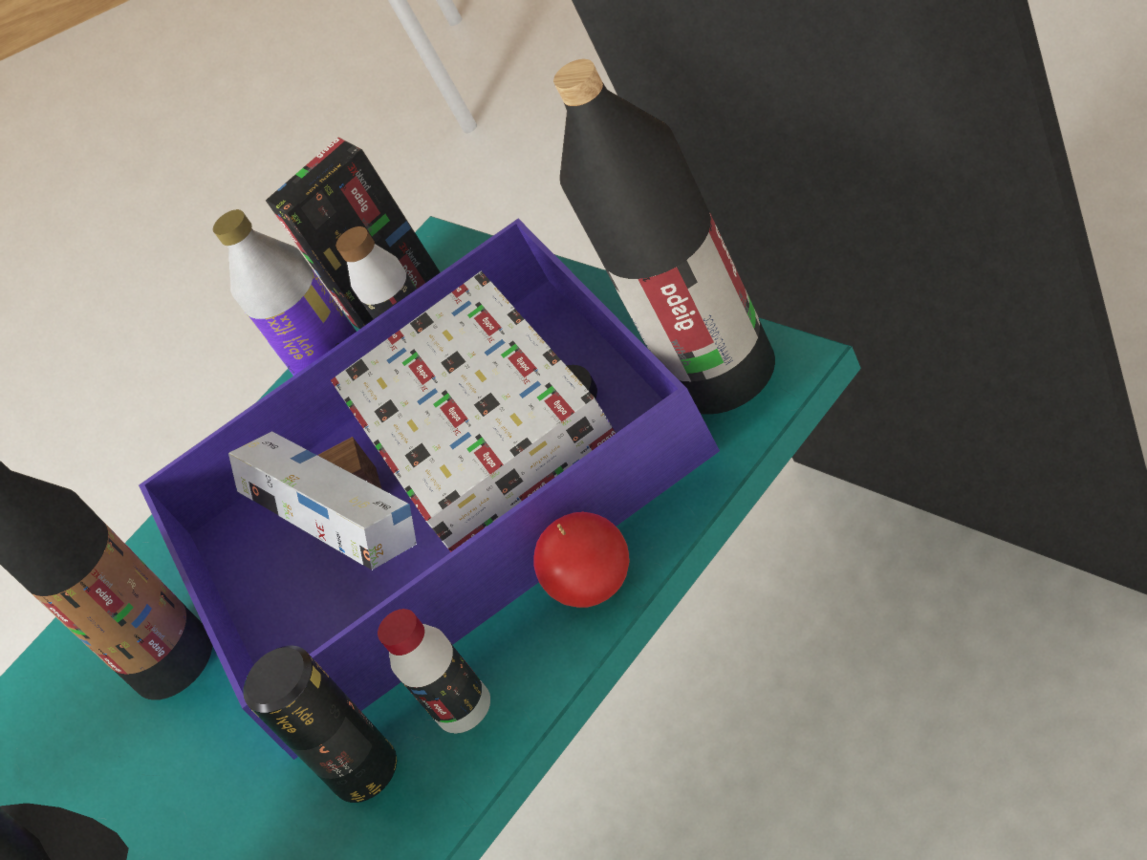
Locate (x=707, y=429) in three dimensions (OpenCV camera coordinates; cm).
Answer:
(10.2, 0.0, 127.5)

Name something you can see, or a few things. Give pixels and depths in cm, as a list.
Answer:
- bottle (434, 672): 116.6 cm

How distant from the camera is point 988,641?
1.94 metres

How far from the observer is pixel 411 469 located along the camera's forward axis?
1276 mm

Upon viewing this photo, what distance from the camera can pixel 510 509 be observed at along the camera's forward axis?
48.57 inches

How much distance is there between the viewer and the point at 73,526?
4.074 feet

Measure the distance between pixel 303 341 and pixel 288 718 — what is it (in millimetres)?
428

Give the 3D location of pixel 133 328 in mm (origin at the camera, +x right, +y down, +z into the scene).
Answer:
(-811, -188, 3085)

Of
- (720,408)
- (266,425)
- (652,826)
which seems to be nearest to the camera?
(720,408)

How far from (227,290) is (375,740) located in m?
1.97

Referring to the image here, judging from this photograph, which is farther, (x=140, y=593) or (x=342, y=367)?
(x=342, y=367)

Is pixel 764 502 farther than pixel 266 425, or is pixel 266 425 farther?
pixel 764 502

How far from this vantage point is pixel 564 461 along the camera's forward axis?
4.153ft

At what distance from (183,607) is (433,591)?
0.25m

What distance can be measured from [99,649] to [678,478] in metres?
0.47

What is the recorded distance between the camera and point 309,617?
4.428ft

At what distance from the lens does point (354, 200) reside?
148.2cm

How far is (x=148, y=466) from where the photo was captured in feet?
9.16
